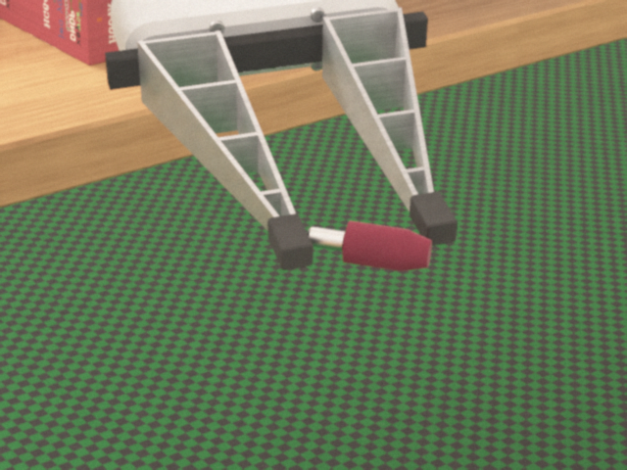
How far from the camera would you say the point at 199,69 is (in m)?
0.500

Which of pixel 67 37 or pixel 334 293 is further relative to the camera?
pixel 334 293

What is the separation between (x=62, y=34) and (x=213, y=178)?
6.304ft

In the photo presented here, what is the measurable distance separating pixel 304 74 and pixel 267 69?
251 mm

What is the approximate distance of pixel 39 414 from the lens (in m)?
2.030

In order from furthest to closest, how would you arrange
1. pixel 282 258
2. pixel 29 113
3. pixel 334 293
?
pixel 334 293 → pixel 29 113 → pixel 282 258

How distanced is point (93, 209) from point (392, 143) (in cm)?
214.2

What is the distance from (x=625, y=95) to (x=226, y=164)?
107.81 inches

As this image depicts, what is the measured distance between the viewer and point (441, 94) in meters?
3.076

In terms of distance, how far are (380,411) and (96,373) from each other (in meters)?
0.395

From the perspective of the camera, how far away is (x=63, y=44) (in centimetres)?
77.7

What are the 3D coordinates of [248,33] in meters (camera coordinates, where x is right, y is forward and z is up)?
(-0.021, 0.506, 0.066)

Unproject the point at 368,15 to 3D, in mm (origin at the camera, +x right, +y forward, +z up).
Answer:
(18, 506, 72)

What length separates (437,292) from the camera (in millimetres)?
2353

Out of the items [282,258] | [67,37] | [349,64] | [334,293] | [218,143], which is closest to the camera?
[282,258]

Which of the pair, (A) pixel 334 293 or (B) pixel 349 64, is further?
(A) pixel 334 293

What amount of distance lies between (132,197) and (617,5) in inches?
70.74

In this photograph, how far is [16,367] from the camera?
2.131 m

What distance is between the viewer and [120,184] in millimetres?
2664

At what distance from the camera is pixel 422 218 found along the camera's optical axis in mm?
429

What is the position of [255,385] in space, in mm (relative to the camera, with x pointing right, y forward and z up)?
(-79, 2106, -205)

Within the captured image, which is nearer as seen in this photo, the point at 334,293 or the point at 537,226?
the point at 334,293

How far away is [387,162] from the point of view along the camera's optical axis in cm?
45.7
